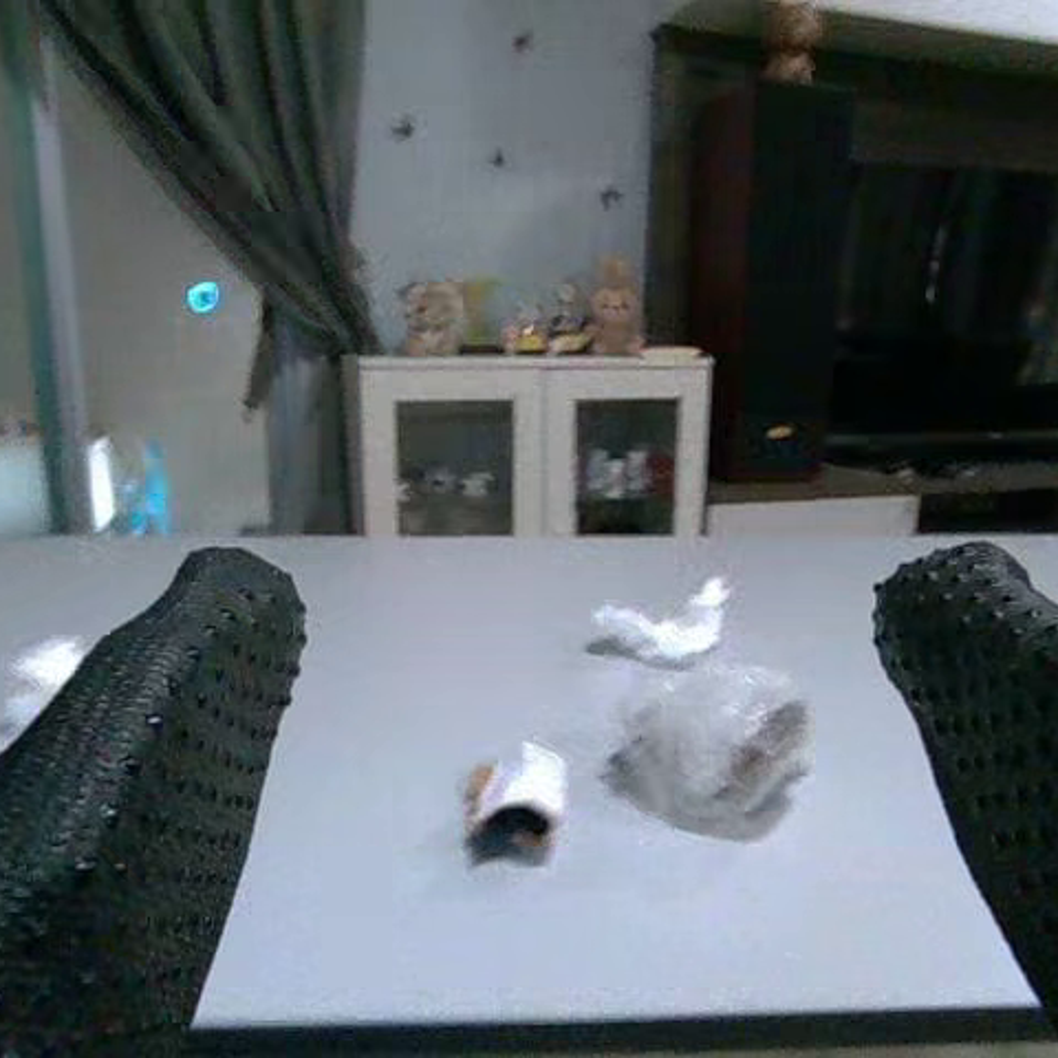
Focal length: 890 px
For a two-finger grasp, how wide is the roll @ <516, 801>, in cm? ~4.3 centimetres
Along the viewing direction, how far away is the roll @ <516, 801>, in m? ~0.375 metres
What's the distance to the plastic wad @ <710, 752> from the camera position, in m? ~0.393 metres
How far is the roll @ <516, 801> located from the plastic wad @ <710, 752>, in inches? ~3.5 inches
